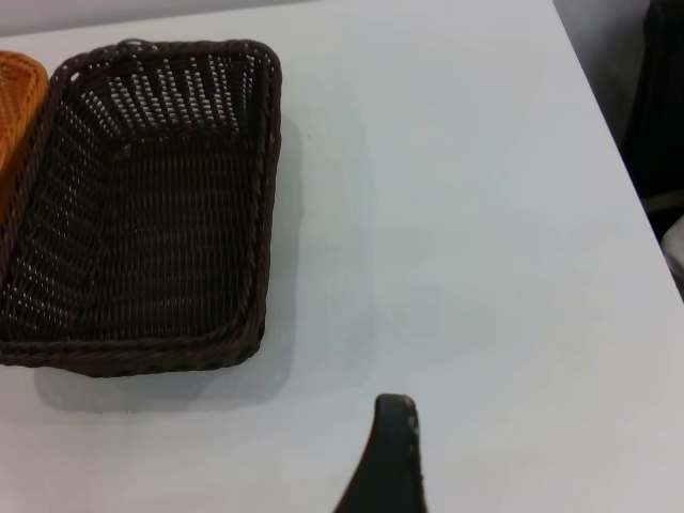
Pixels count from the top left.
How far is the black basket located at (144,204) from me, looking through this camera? 597mm
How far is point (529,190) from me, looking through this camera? 583mm
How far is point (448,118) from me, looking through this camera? 631mm
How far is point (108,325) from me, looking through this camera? 537mm
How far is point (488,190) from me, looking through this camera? 586mm
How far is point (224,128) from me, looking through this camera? 636mm
